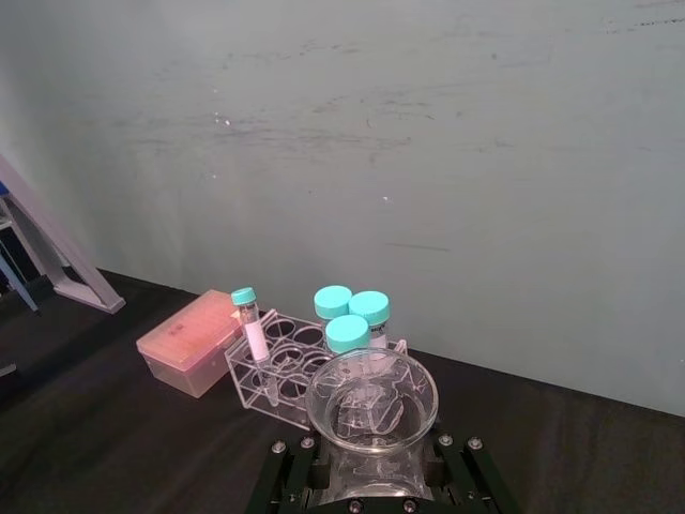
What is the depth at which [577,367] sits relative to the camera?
688 millimetres

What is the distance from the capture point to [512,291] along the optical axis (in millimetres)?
680

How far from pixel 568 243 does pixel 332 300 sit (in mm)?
412

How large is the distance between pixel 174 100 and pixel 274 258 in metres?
0.382

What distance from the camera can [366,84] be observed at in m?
0.630

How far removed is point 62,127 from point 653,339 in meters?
1.375

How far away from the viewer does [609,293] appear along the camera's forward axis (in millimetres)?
604

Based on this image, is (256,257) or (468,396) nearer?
(468,396)

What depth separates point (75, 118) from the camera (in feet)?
3.460

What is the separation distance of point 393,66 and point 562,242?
34.9 cm

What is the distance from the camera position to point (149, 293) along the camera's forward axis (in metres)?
0.657

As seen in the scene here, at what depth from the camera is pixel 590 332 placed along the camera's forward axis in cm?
64.7

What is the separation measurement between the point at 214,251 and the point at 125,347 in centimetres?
50.4

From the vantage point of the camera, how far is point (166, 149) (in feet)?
3.066

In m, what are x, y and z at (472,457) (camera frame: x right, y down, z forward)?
(0.039, 0.060, 0.125)

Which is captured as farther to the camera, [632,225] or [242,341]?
[632,225]

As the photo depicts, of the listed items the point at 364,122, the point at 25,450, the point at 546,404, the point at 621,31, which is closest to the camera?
the point at 546,404

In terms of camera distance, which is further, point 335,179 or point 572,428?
point 335,179

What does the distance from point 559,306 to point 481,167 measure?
0.252 metres

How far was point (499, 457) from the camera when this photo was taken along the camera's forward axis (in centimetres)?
34.7

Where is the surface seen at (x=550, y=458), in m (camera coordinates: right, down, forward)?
(0.170, 0.163, 0.339)

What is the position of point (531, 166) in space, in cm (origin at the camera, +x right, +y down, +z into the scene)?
(25.9, -12.5, 57.2)

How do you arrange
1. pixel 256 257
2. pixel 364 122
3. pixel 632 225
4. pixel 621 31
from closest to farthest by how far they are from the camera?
pixel 621 31
pixel 632 225
pixel 364 122
pixel 256 257
